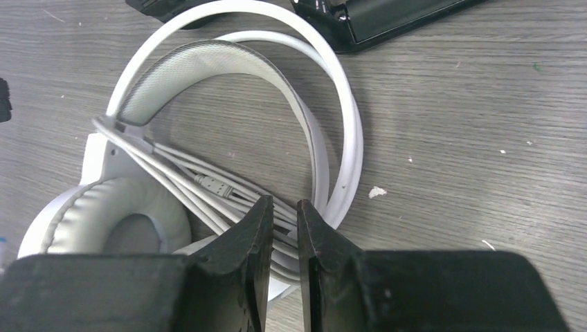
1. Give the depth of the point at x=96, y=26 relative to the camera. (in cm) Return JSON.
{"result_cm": 27.0}
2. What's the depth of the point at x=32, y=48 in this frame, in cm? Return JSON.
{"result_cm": 31.2}
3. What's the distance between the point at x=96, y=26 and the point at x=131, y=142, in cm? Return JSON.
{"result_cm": 16.6}
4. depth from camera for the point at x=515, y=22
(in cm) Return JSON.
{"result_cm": 14.7}
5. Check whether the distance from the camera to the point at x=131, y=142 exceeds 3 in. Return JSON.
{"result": true}
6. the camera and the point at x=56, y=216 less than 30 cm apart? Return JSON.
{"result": true}
